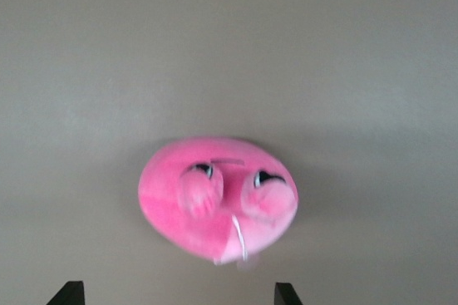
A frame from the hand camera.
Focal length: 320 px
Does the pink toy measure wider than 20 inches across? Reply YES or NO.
NO.
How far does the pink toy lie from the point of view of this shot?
Around 11.1 inches.
